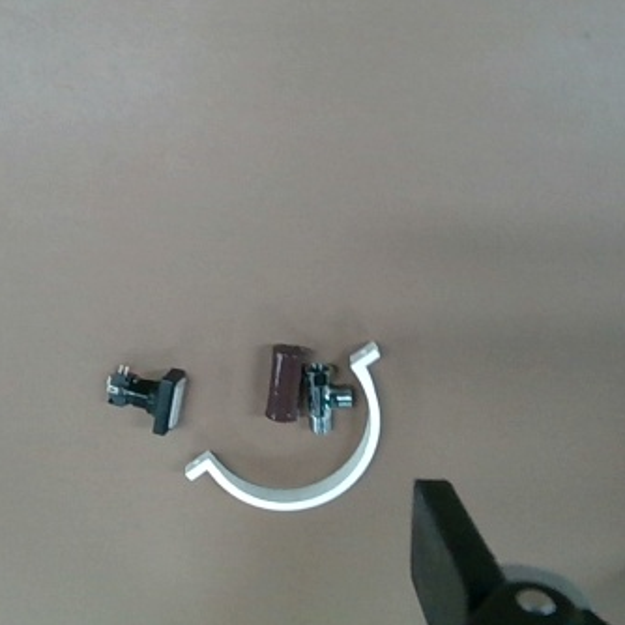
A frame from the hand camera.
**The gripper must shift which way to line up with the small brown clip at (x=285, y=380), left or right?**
right

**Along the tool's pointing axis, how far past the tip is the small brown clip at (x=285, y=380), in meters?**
0.437

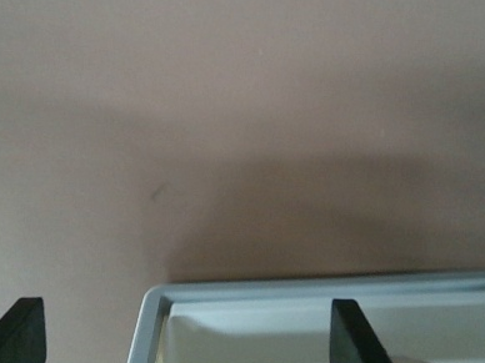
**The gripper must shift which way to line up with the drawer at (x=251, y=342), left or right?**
right

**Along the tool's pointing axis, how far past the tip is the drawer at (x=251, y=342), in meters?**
0.186

